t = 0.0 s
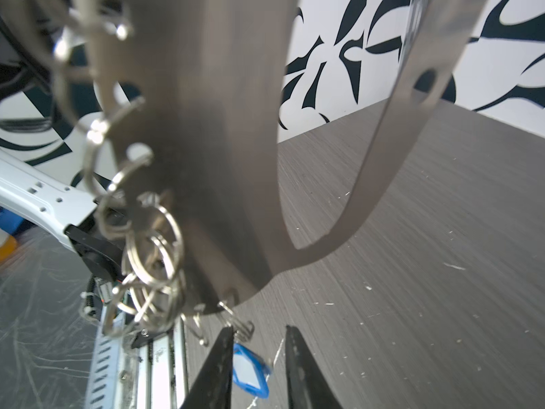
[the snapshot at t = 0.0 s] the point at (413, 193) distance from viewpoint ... 16 in
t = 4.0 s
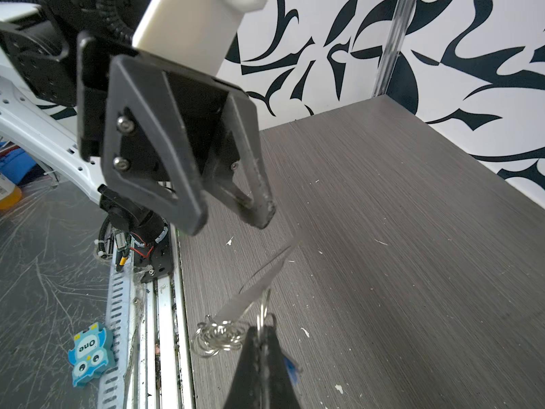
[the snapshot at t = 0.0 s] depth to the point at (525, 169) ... 16 in
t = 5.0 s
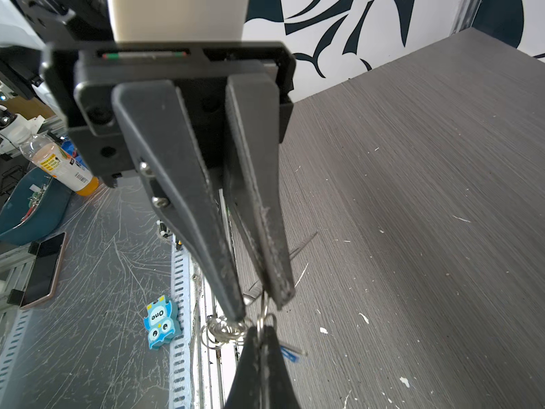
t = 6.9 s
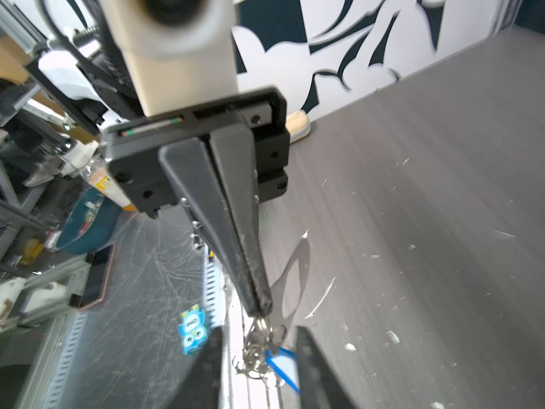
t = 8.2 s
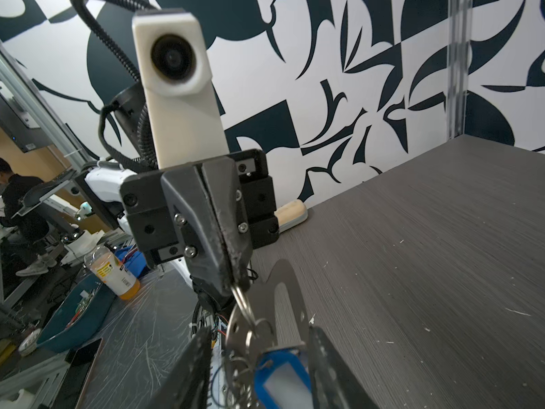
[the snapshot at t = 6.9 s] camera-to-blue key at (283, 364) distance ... 4 in
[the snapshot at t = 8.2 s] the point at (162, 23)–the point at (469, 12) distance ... 32 in
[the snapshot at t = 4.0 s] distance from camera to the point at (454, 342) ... 14 in
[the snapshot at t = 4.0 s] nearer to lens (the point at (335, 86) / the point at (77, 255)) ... the point at (77, 255)
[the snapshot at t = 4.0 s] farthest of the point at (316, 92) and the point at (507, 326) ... the point at (316, 92)
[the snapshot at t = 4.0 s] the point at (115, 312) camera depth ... 15 in
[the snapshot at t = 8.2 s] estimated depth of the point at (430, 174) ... 25 in
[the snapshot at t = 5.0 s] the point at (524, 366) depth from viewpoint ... 11 in
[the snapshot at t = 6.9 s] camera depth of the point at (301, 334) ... 3 in
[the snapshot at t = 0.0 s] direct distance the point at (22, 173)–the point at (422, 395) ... 20 in
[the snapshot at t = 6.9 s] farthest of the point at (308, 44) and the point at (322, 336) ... the point at (308, 44)
